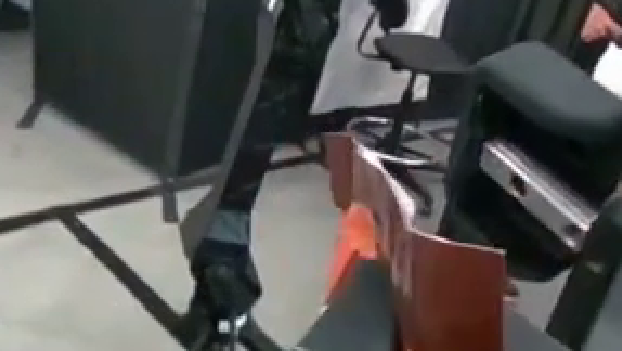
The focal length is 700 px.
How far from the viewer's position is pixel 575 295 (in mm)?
150

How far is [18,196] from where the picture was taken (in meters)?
2.421

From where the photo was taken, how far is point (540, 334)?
0.256ft

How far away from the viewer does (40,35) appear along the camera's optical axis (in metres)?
2.927

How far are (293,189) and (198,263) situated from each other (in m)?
2.238

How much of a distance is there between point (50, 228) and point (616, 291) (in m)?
2.353

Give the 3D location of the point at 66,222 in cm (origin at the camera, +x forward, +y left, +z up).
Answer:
(235.5, 79.7, -15.2)

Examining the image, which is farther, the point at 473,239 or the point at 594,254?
the point at 473,239

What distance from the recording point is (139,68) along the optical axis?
8.729 feet

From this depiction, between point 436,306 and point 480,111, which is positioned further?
point 480,111

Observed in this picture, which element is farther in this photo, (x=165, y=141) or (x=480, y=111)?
(x=165, y=141)

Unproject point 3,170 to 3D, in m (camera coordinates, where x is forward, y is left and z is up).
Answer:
(2.554, 1.083, 0.019)

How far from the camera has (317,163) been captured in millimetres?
3230

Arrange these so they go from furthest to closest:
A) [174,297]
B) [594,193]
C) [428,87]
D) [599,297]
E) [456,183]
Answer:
[428,87] > [174,297] > [456,183] > [594,193] > [599,297]

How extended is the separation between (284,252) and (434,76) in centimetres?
115.0

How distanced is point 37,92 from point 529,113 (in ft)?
10.300

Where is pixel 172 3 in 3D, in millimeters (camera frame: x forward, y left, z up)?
(2489, 479, 600)

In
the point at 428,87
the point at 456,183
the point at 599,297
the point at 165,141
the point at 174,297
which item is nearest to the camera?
the point at 599,297

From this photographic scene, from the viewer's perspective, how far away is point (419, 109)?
3344 millimetres

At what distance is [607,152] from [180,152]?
2597mm

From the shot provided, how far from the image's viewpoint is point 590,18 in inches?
18.77

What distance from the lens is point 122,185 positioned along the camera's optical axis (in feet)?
8.704

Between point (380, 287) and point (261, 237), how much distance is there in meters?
2.466
